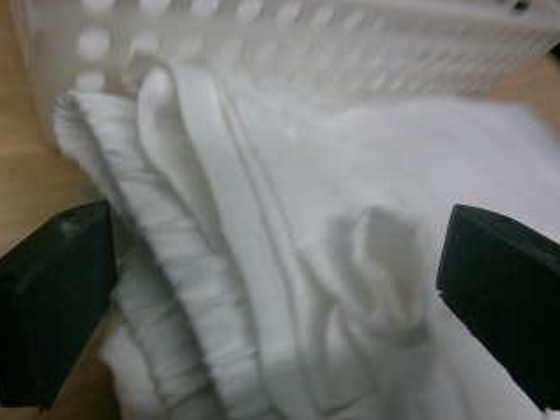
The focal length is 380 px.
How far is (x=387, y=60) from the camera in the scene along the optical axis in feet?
0.587

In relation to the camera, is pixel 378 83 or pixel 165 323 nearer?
pixel 165 323

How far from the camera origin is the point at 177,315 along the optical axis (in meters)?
0.091

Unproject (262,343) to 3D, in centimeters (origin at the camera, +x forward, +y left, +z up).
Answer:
(8.9, 0.4, -3.1)

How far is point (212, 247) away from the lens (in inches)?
3.81

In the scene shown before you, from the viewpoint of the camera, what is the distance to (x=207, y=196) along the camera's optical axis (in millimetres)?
100

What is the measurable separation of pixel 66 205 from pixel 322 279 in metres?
0.093

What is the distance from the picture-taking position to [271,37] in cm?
12.3

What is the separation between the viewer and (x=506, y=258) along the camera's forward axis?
0.272 ft

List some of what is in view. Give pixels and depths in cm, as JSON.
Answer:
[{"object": "basket", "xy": [292, 43], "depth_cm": 13.1}]

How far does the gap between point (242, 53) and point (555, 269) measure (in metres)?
0.100

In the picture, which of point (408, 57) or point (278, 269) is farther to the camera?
point (408, 57)

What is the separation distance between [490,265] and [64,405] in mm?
114

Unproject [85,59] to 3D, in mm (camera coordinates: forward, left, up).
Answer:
(105, 56, 44)

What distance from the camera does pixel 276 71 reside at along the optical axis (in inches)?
5.90

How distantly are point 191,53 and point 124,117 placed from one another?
0.087 feet

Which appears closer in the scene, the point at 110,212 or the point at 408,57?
the point at 110,212

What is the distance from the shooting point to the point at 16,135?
0.134 m
